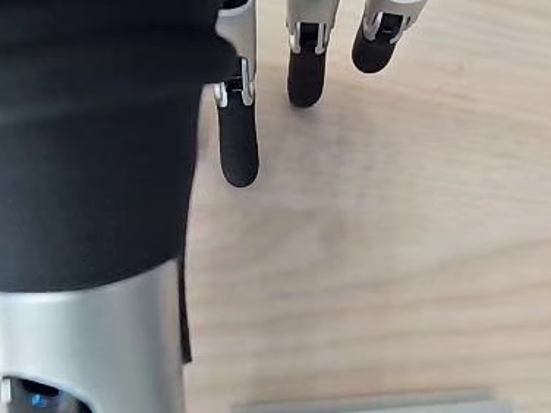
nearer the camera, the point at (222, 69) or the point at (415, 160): the point at (222, 69)
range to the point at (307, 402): 22.5 centimeters
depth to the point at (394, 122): 24.0 centimeters
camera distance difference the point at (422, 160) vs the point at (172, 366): 17.7 centimeters
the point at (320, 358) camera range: 22.9 centimeters
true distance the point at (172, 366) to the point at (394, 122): 19.9 centimeters
